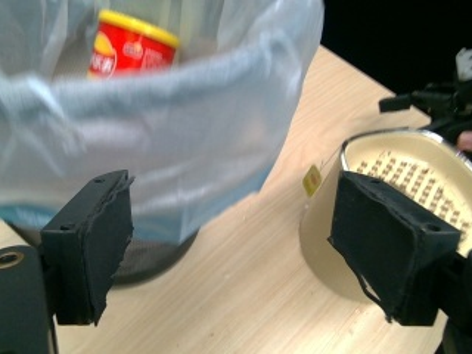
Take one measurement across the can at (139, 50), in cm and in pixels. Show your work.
Physical size: about 5.7 cm
Opposite edges: (95, 42), (174, 58)
Apparent size = sqrt((174 - 95)^2 + (58 - 42)^2) = 81 px
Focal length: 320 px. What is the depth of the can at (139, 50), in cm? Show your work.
Depth = focal length * physical size / apparent size = 320 * 5.7 / 81 = 22.5 cm
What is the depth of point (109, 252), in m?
0.08
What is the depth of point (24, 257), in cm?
6.7
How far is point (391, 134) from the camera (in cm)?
33.1
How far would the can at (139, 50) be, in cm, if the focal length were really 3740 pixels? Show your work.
Depth = focal length * physical size / apparent size = 3740 * 5.7 / 81 = 263.2 cm
